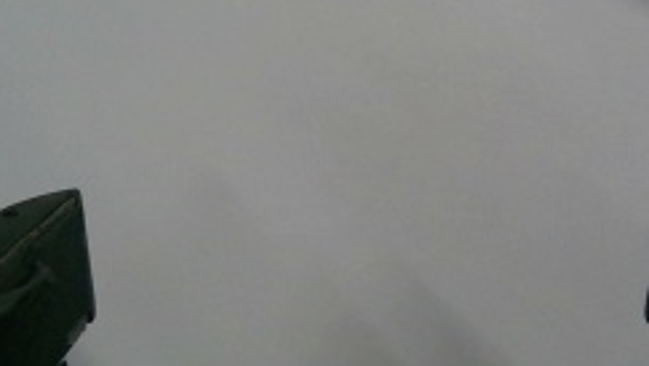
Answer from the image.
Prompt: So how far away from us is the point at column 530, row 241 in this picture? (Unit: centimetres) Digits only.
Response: 15.3

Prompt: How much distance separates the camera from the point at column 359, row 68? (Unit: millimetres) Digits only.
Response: 186

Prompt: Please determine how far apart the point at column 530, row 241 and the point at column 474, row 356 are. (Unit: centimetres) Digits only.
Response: 3.5

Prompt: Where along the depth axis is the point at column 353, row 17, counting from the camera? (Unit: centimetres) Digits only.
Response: 19.8

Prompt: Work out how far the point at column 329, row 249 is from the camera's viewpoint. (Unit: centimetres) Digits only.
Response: 15.4

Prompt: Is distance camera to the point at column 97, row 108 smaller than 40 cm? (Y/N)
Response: Y

